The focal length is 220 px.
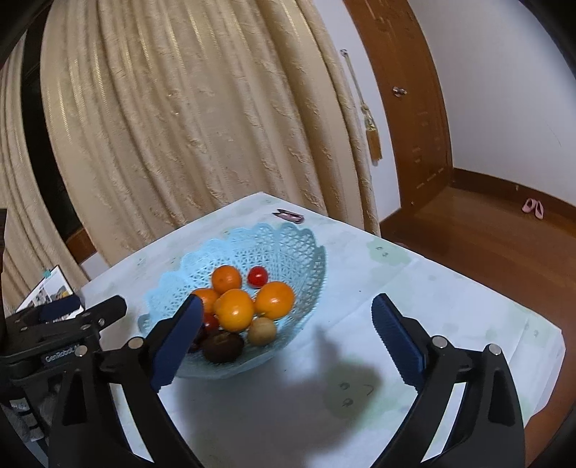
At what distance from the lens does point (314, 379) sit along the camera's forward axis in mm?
146

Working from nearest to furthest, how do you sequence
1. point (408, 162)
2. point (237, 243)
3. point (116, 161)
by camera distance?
point (237, 243)
point (116, 161)
point (408, 162)

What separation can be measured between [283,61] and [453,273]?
0.95 metres

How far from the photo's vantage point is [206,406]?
0.464 ft

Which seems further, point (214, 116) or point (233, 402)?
point (214, 116)

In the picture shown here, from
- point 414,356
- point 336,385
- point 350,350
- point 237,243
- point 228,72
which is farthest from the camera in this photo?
point 228,72

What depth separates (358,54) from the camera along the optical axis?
92.2 cm

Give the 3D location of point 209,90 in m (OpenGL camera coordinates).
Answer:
(-0.287, 0.550, -0.670)

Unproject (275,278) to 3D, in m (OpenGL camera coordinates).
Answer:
(-0.012, -0.053, -0.267)

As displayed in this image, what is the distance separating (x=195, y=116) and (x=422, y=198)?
68.32 inches

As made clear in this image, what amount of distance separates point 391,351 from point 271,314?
0.13 meters

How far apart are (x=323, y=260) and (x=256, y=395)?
0.13m

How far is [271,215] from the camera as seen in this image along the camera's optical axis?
0.45m

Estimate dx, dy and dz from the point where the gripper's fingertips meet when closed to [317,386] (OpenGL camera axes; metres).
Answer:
(0.023, -0.079, -0.010)

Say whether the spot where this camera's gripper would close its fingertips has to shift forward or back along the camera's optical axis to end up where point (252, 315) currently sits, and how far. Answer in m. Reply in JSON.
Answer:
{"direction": "forward", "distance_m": 0.065}

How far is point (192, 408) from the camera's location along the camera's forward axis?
141 mm

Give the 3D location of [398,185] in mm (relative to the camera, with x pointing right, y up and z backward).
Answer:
(784, 343, -1366)

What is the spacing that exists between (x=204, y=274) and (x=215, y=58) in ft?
2.63

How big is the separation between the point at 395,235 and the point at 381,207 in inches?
12.27

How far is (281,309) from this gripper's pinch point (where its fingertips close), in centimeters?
7.7

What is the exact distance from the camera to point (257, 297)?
0.679 feet

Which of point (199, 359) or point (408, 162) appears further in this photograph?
point (408, 162)

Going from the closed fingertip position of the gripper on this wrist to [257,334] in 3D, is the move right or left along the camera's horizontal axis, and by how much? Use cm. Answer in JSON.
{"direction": "left", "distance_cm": 2.6}

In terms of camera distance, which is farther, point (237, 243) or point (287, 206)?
point (287, 206)

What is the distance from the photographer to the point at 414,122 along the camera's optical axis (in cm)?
129.5

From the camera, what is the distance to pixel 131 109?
0.48m

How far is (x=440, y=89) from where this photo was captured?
1.38 meters
